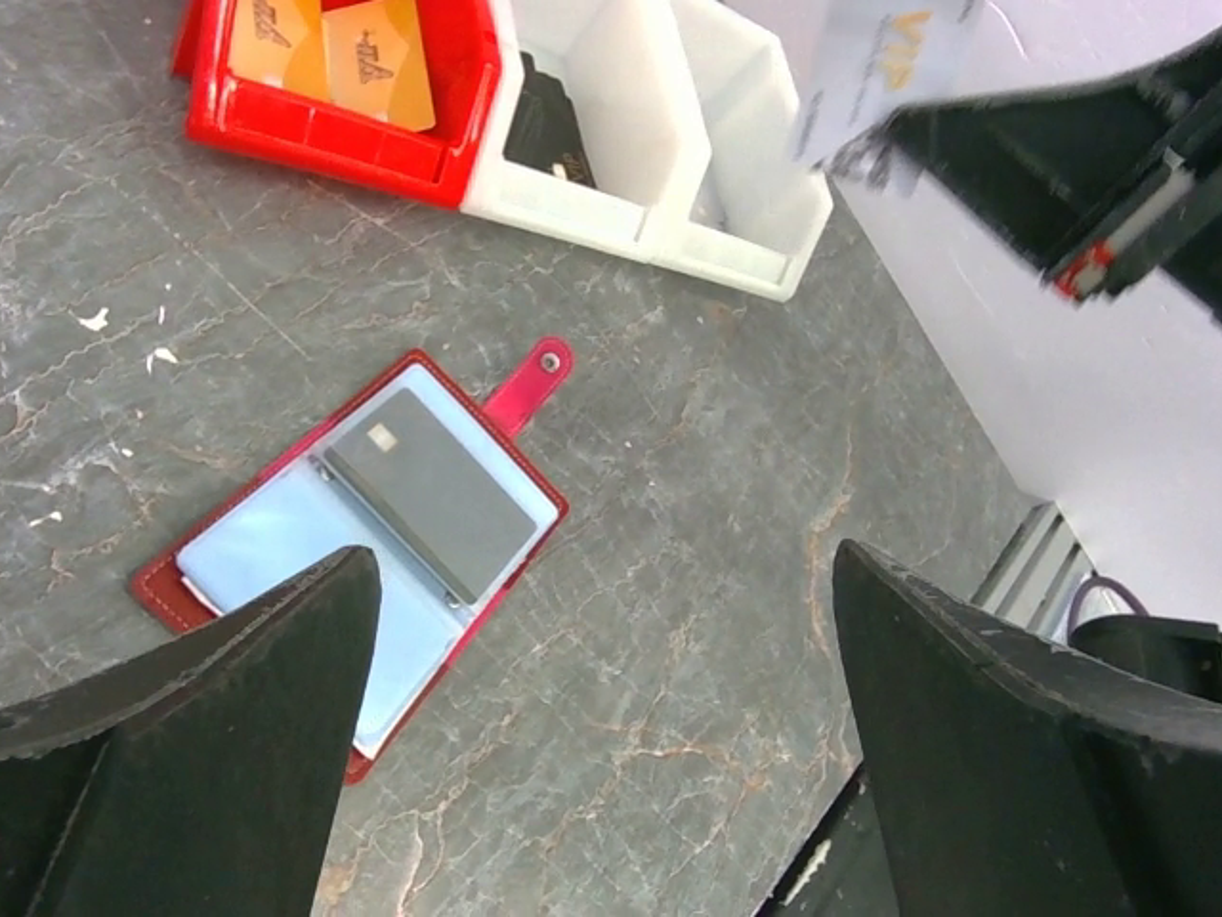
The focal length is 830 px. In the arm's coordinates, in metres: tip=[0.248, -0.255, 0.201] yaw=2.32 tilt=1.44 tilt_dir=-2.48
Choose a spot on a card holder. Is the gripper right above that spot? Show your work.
Card holder: at (159, 587)
Going straight down, the gripper lands at: (291, 744)
Gap right in the image ~ -0.054 m
Gap up in the image ~ 0.043 m
Image right, in the arm's axes = (cos(yaw), sin(yaw)) = (cos(2.32), sin(2.32)) = (-0.681, 0.732)
Image up, in the arm's axes = (-sin(yaw), cos(yaw)) = (-0.732, -0.681)
Move = gap right * image right + gap up * image up = -0.054 * (-0.681, 0.732) + 0.043 * (-0.732, -0.681) = (0.005, -0.069) m
Target = tip + move = (0.248, -0.255) + (0.005, -0.069) = (0.253, -0.324) m
Length of the move = sqrt(0.005**2 + (-0.069)**2) = 0.069 m
Lined up (within 0.02 m)? 0.069 >= 0.02, so no
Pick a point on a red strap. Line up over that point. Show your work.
Red strap: at (543, 371)
Going straight down, the gripper lands at: (291, 744)
Gap right in the image ~ 0.085 m
Gap up in the image ~ 0.187 m
Image right, in the arm's axes = (cos(yaw), sin(yaw)) = (cos(2.32), sin(2.32)) = (-0.681, 0.732)
Image up, in the arm's axes = (-sin(yaw), cos(yaw)) = (-0.732, -0.681)
Move = gap right * image right + gap up * image up = 0.085 * (-0.681, 0.732) + 0.187 * (-0.732, -0.681) = (-0.195, -0.065) m
Target = tip + move = (0.248, -0.255) + (-0.195, -0.065) = (0.053, -0.320) m
Length of the move = sqrt((-0.195)**2 + (-0.065)**2) = 0.206 m
Lined up already (within 0.02 m)? 0.206 >= 0.02, so no
